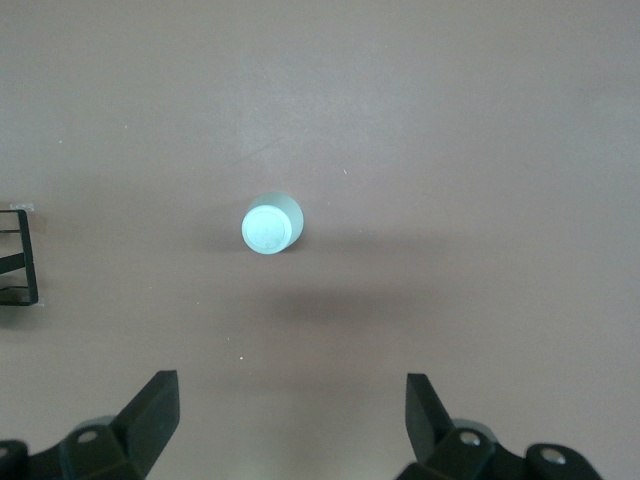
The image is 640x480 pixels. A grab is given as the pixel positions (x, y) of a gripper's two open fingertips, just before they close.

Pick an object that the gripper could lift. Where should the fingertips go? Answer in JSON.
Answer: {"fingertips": [[246, 202], [296, 245]]}

